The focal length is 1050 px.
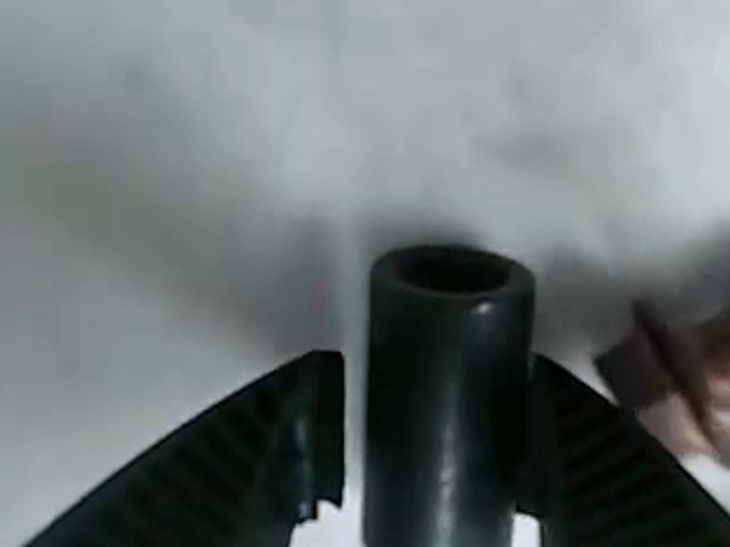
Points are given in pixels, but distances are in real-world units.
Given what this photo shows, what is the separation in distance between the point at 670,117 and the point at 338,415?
2.01 inches

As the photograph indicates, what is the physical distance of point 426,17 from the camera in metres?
0.11

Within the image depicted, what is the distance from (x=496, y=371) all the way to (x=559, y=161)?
0.03 m

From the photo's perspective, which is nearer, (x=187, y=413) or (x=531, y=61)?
(x=531, y=61)

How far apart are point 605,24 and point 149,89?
0.166ft

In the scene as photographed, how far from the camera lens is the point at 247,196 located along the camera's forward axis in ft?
0.40

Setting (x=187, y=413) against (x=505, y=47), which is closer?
(x=505, y=47)

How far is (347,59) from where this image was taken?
0.11 metres

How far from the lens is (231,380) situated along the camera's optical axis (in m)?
0.13

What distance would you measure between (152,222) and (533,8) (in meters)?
0.05

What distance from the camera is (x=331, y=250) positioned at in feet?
0.41

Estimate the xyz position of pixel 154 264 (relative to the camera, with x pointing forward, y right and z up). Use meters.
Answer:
(0.126, -0.025, 0.001)

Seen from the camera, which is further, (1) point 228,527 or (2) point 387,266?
(2) point 387,266

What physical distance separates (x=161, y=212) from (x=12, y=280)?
21 mm

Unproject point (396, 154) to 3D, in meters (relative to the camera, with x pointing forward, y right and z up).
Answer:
(0.119, 0.004, 0.014)

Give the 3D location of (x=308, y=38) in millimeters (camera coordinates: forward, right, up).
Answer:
(114, -6, 26)

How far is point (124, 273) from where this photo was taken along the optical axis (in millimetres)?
127

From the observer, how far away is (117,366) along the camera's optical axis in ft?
0.43

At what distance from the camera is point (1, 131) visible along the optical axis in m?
0.12

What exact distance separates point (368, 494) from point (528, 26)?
0.06 meters

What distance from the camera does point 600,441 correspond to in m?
0.11
